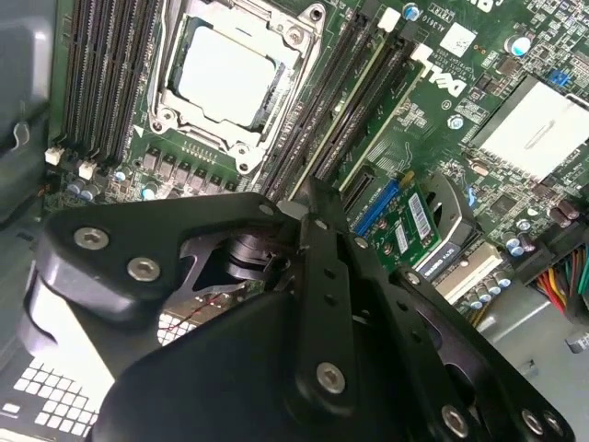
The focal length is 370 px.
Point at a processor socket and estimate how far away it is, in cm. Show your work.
Position in the image: (242, 57)
Endpoints: (171, 36), (297, 96)
Apparent size = √((297 − 171)² + (96 − 36)²) = 140 px
Physical size ≈ 7.0 cm
Distance from the camera = focal length × physical size / apparent size = 370 × 7.0 / 140 = 18.5 cm
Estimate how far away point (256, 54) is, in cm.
18.1
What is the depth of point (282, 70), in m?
0.19
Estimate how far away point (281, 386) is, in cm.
6.7
